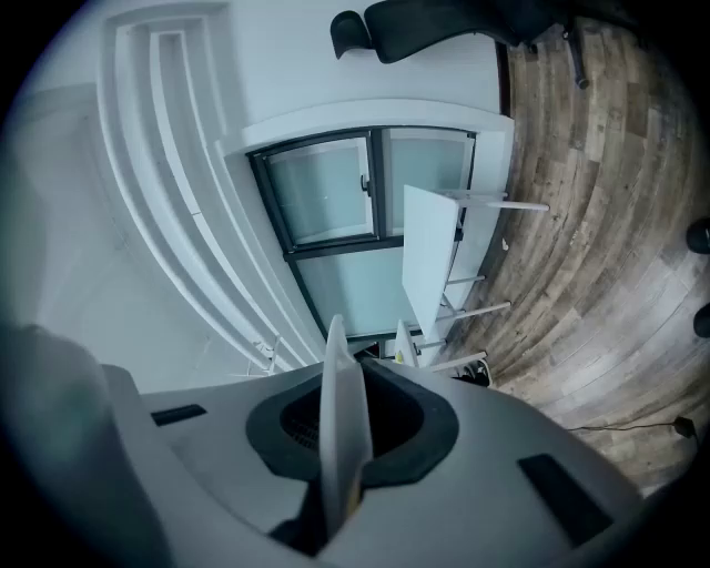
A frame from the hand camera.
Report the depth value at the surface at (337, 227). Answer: 1377 millimetres
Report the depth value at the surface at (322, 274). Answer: 1698 millimetres
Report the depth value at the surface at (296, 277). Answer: 1666 millimetres
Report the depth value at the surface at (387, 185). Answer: 1162 millimetres
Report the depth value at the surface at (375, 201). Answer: 1186 millimetres
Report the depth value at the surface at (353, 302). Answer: 2017 millimetres
